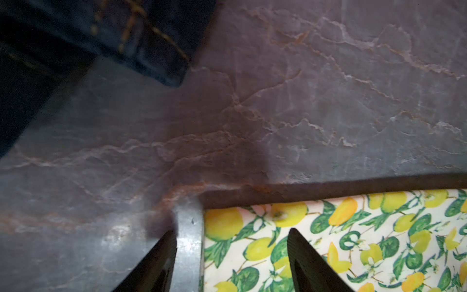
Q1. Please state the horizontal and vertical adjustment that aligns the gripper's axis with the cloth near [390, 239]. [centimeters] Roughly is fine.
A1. Shift 14cm to the right and 4cm down.

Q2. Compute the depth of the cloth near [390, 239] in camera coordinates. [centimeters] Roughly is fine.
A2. I'd say 14cm.

